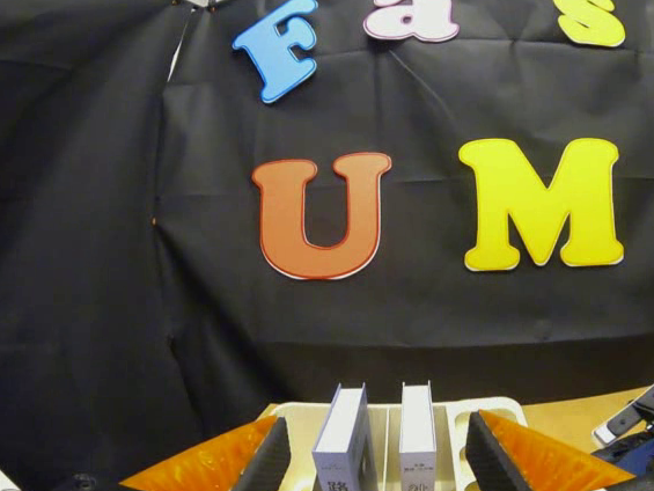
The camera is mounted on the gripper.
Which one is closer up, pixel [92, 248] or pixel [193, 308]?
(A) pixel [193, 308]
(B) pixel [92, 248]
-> B
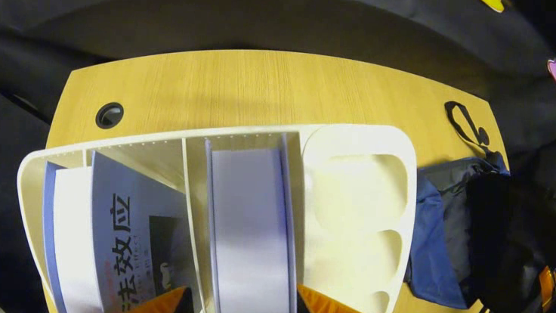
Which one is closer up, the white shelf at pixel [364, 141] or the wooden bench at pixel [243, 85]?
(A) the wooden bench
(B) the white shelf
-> B
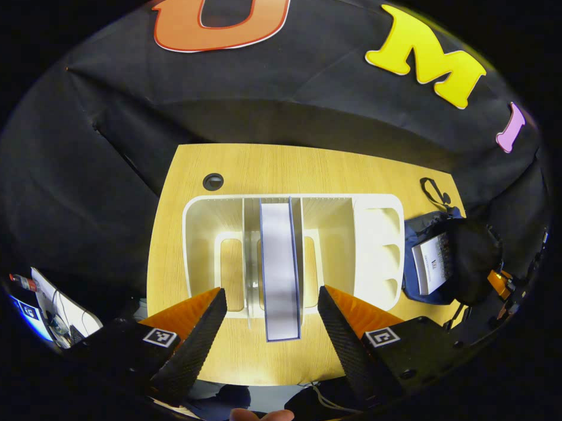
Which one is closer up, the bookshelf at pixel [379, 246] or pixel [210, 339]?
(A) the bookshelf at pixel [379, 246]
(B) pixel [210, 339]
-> B
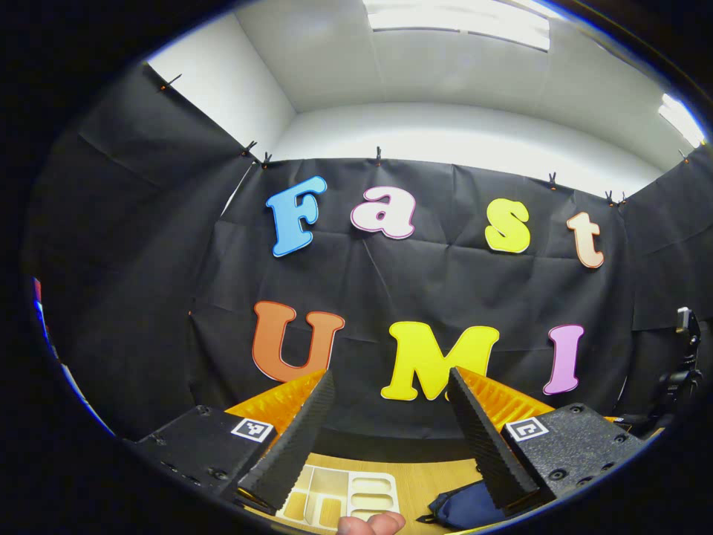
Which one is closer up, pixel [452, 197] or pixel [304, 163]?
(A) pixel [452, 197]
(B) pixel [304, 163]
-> A
